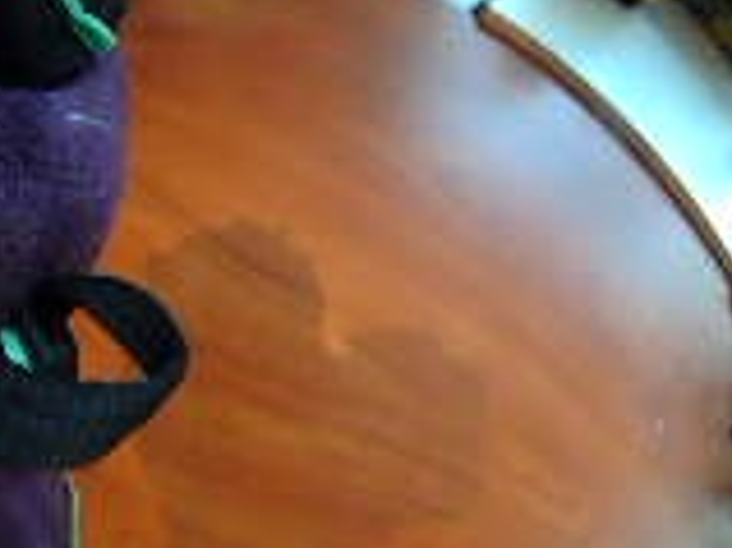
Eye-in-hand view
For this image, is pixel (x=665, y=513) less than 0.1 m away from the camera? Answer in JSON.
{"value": false}
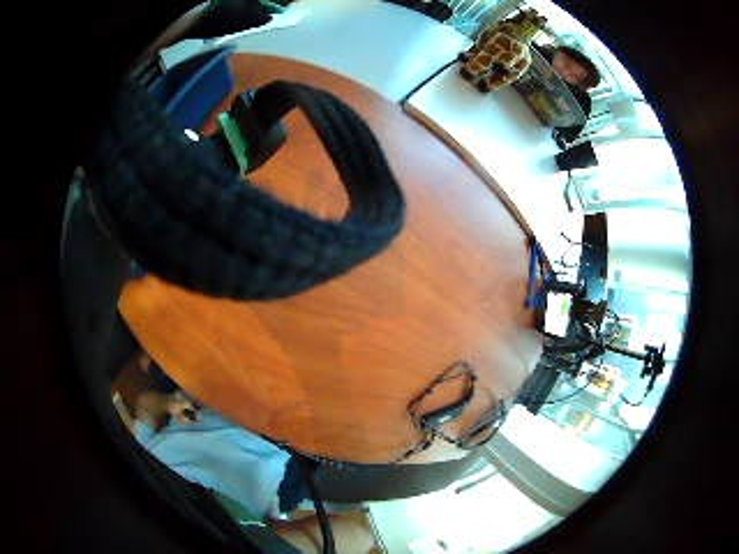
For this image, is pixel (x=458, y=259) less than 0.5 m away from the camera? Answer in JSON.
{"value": true}
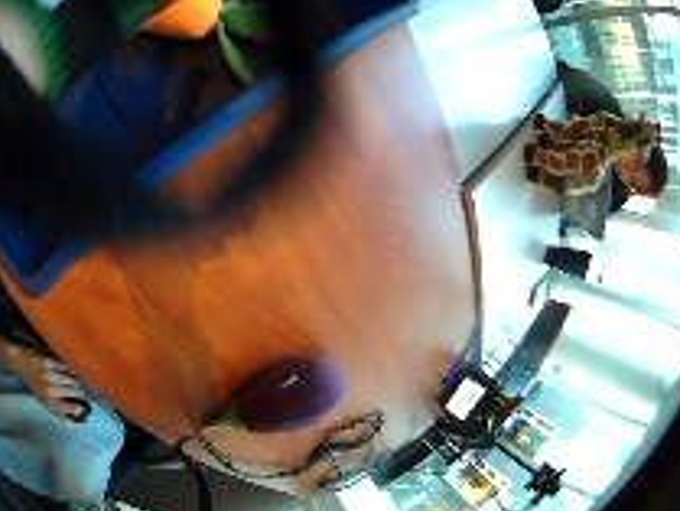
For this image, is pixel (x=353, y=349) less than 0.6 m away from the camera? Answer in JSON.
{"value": true}
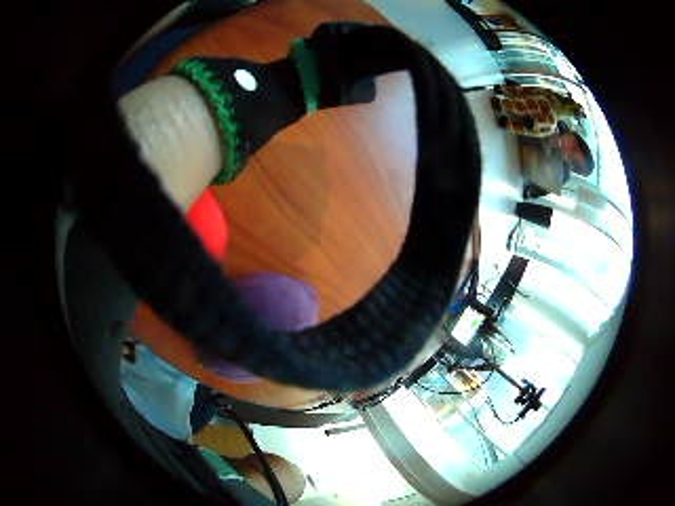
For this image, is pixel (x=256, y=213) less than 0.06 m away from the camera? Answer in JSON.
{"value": false}
